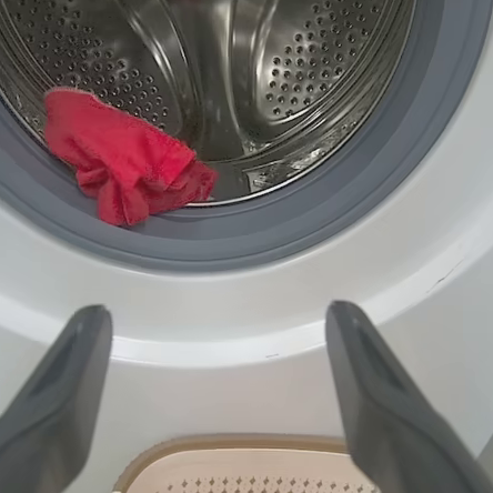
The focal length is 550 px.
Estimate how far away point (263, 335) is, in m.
0.44
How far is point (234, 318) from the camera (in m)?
0.43
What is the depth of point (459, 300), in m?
0.40
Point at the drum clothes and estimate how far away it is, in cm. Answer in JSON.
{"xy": [121, 161], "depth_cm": 39.4}
